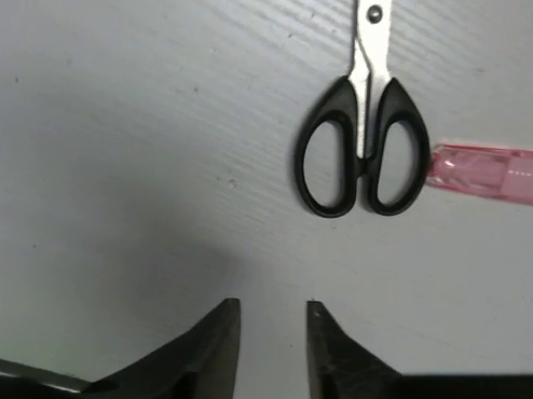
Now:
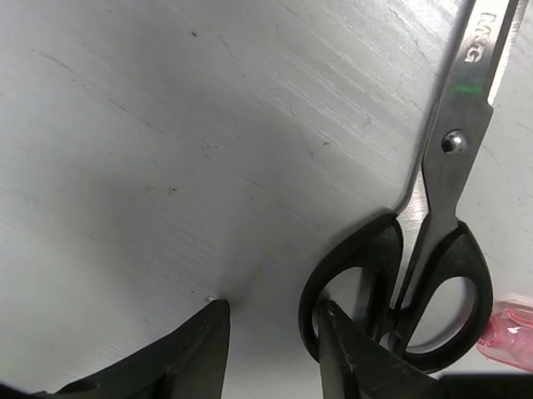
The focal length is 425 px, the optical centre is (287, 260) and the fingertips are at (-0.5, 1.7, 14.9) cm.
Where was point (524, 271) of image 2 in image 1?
[448, 113]
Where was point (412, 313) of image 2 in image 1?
[375, 156]
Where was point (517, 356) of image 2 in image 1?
[459, 180]
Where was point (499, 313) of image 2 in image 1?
[437, 151]
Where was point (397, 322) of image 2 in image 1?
[366, 166]
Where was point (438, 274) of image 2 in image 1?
[385, 121]
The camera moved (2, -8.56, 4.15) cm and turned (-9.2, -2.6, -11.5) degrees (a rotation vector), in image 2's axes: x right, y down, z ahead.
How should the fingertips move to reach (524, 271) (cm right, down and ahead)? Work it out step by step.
In image 1: (448, 113)
Lens distortion: small
Without the rotation = (448, 113) rotated by (9.2, 2.6, 11.5) degrees = (518, 69)
Shift in y = 69 − 271 = -202 px
Pixels from centre = 69 − 260 = -191 px
Depth = (focal length × move down − pixels from centre × move ahead) / shift = (425 × (-8.56) − (-191) × 4.15) / (-202) = (-3638 − (-792.65)) / (-202) = -2845.35 / (-202) = 14.1 cm
Right of the camera = (x − centre x) × depth / focal length = (524 − 287) × 14.1 / 425 = 7.9 cm
Down from the camera = (y − centre y) × depth / focal length = (271 − 260) × 14.1 / 425 = 0.4 cm
From the fingertips = (right, down, depth) − fingertips = (7.9, 0.4, 14.1) − (-0.5, 1.7, 14.9) = (8.4, -1.3, -0.8) cm
Between the fingers? no
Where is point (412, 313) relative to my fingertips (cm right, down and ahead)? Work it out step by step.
In image 1: (375, 156)
Lens distortion: small
Without the rotation = (375, 156) rotated by (9.2, 2.6, 11.5) degrees = (428, 102)
Shift in y = 102 − 313 = -211 px
Pixels from centre = 102 − 260 = -158 px
Depth = (focal length × move down − pixels from centre × move ahead) / shift = (425 × (-8.56) − (-158) × 4.15) / (-211) = (-3638 − (-655.7)) / (-211) = -2982.3 / (-211) = 14.1 cm
Right of the camera = (x − centre x) × depth / focal length = (412 − 287) × 14.1 / 425 = 4.1 cm
Down from the camera = (y − centre y) × depth / focal length = (313 − 260) × 14.1 / 425 = 1.8 cm
From the fingertips = (right, down, depth) − fingertips = (4.1, 1.8, 14.1) − (-0.5, 1.7, 14.9) = (4.6, 0.1, -0.8) cm
Between the fingers? maybe
